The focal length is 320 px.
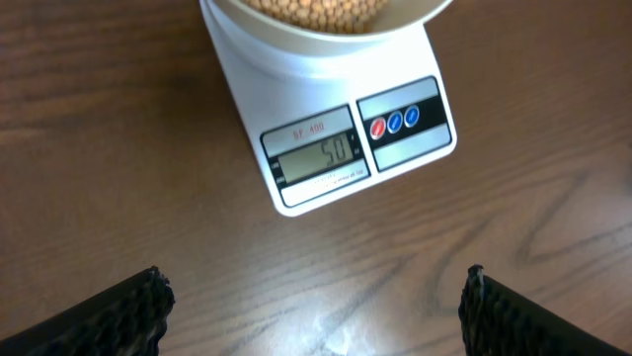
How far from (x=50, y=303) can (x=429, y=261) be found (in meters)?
0.268

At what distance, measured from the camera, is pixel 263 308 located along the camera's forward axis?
23.2 cm

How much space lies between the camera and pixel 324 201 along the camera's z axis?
0.229 metres

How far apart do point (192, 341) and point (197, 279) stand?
4.3cm

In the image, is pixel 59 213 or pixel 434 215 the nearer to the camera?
pixel 59 213

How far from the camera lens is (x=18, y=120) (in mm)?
206

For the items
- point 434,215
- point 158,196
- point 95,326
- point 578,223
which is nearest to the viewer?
point 95,326

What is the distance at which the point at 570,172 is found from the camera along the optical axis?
11.39 inches

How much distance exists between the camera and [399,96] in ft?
0.777

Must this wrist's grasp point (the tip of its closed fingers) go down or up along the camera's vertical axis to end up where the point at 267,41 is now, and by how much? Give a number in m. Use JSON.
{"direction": "up", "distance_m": 0.107}

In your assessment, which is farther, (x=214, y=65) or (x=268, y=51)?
(x=214, y=65)

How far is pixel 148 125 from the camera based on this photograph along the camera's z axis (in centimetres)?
22.1

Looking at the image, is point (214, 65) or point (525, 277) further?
point (525, 277)

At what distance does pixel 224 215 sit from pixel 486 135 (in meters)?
0.224

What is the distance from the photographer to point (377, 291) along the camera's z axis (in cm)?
24.9

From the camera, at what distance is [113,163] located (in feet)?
0.708

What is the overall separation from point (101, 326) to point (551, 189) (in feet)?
1.099

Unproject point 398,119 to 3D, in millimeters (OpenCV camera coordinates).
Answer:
(59, -44, 238)

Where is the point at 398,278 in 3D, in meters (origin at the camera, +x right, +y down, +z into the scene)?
(0.063, 0.079, 0.252)

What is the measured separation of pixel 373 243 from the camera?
250 mm

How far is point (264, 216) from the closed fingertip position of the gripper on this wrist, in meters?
0.145

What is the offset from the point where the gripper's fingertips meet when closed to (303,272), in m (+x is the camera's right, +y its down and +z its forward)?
(-0.011, 0.036, 0.143)

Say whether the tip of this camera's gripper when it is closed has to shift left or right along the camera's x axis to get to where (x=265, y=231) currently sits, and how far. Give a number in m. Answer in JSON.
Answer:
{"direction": "left", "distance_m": 0.038}

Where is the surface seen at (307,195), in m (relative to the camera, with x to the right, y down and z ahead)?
(-0.008, 0.012, 0.226)

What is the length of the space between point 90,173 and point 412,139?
8.92 inches

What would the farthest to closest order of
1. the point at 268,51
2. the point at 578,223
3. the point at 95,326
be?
the point at 578,223
the point at 268,51
the point at 95,326

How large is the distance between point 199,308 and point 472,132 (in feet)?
0.836
